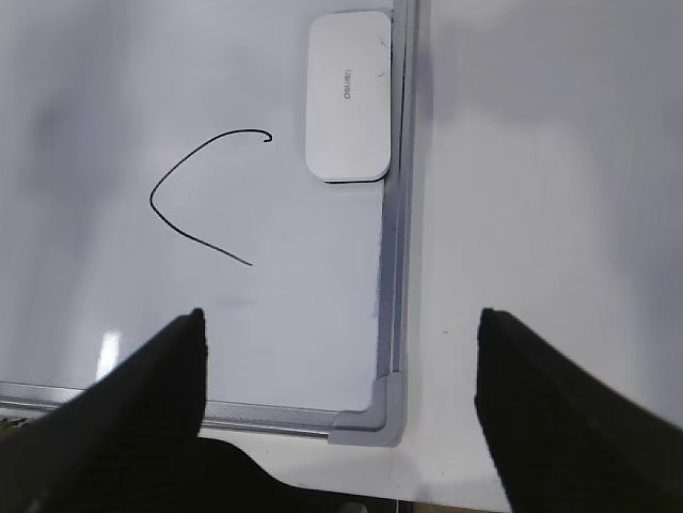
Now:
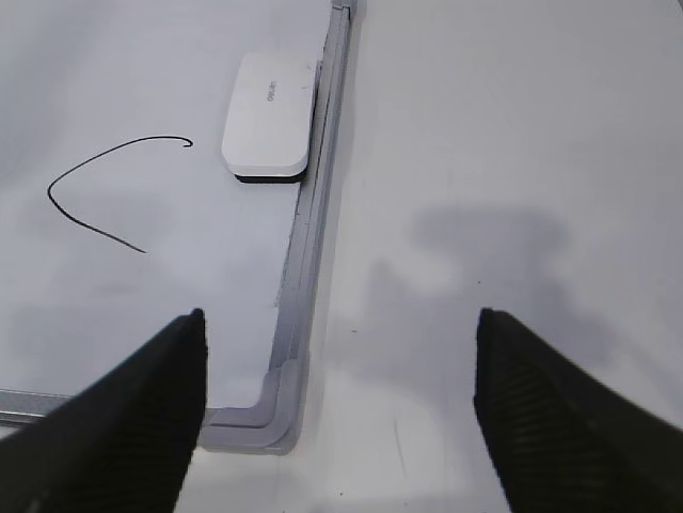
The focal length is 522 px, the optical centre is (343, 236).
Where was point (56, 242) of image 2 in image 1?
[171, 255]
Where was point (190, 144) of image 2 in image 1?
[270, 138]
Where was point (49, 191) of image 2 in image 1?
[151, 200]
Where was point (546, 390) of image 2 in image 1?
on the gripper
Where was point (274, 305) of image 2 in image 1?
[373, 316]
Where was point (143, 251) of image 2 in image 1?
[248, 263]
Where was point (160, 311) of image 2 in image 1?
[275, 323]
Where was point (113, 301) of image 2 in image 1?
[234, 314]
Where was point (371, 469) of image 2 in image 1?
[466, 455]
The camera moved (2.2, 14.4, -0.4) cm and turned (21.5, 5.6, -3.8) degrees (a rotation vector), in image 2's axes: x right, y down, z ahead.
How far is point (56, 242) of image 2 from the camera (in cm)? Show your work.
Same point in image 1: (171, 255)
Lens distortion: small
Corrected for the turn = (171, 255) rotated by (-21.5, -5.6, 3.8) degrees = (86, 454)
Parallax in y = 454 − 242 = 212 px
Pixels from centre = 454 − 236 = 218 px
Depth = (focal length × move down − pixels from centre × move ahead) ÷ parallax = (522 × 14.4 − 218 × (-0.4)) ÷ 212 = (7516.8 − (-87.2)) ÷ 212 = 7604 ÷ 212 = 35.9 cm
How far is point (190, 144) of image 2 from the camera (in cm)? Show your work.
Same point in image 1: (270, 138)
Lens distortion: small
Corrected for the turn = (270, 138) rotated by (-21.5, -5.6, 3.8) degrees = (217, 330)
Parallax in y = 330 − 144 = 186 px
Pixels from centre = 330 − 236 = 94 px
Depth = (focal length × move down − pixels from centre × move ahead) ÷ parallax = (522 × 14.4 − 94 × (-0.4)) ÷ 186 = (7516.8 − (-37.6)) ÷ 186 = 7554.4 ÷ 186 = 40.6 cm
